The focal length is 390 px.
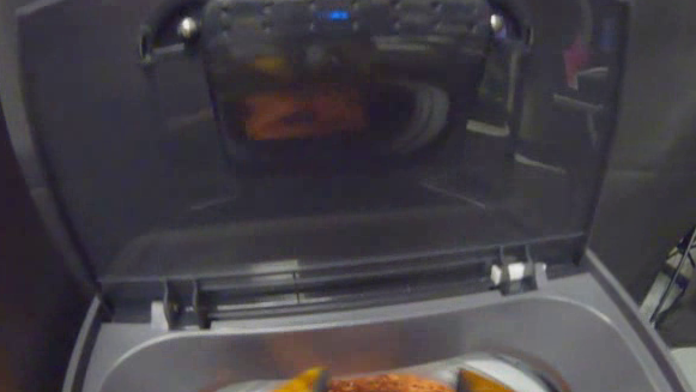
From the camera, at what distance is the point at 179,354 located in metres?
0.206

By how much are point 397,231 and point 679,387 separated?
0.221m

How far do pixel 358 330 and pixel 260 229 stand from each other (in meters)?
0.089

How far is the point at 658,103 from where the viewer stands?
0.430 metres

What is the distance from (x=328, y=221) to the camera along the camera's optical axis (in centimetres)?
23.4

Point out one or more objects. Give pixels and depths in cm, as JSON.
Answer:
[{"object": "grey top-loading washing machine", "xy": [133, 375], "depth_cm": 18.9}]

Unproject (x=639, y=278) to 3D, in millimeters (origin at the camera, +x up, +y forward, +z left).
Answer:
(-200, 670, -635)

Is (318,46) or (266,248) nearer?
(318,46)

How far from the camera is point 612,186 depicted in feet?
1.668

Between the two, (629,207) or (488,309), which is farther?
(629,207)

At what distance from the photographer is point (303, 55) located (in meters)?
0.178

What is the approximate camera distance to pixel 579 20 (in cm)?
17.7

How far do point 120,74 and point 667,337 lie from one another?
1416 millimetres

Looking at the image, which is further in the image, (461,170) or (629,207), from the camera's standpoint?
(629,207)

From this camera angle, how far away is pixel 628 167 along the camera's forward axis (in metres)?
0.490

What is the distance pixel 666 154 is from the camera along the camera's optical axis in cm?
48.3

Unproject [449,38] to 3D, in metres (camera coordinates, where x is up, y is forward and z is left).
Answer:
(0.092, 0.179, -0.049)

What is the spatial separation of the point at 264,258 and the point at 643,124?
1.812 feet
